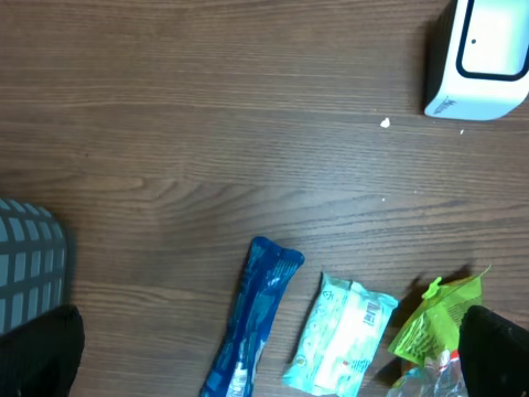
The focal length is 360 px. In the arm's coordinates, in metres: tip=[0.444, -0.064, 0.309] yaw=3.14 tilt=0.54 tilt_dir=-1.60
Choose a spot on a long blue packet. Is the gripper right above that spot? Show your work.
Long blue packet: pixel (276, 263)
Spot straight below the gripper: (261, 254)
Gap right in the image: about 0.015 m
Gap up in the image: about -0.009 m
Image right, in the arm's axes = (cos(yaw), sin(yaw)) = (cos(3.14), sin(3.14)) = (-1.000, 0.002)
Image up, in the arm's axes = (-sin(yaw), cos(yaw)) = (-0.002, -1.000)
Move = gap right * image right + gap up * image up = 0.015 * (-1.000, 0.002) + (-0.009) * (-0.002, -1.000) = (-0.015, 0.009) m
New position = tip + move = (0.444, -0.064) + (-0.015, 0.009) = (0.429, -0.055) m
Distance to move = sqrt((-0.015)^2 + 0.009^2) = 0.017 m
Lined up (within 0.02 m)? 0.017 < 0.02, so yes
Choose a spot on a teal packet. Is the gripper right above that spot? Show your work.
Teal packet: pixel (351, 312)
Spot straight below the gripper: (261, 254)
Gap right in the image: about 0.093 m
Gap up in the image: about -0.060 m
Image right, in the arm's axes = (cos(yaw), sin(yaw)) = (cos(3.14), sin(3.14)) = (-1.000, 0.002)
Image up, in the arm's axes = (-sin(yaw), cos(yaw)) = (-0.002, -1.000)
Move = gap right * image right + gap up * image up = 0.093 * (-1.000, 0.002) + (-0.060) * (-0.002, -1.000) = (-0.093, 0.060) m
New position = tip + move = (0.444, -0.064) + (-0.093, 0.060) = (0.351, -0.004) m
Distance to move = sqrt((-0.093)^2 + 0.060^2) = 0.111 m
Lined up (within 0.02 m)? 0.111 >= 0.02, so no
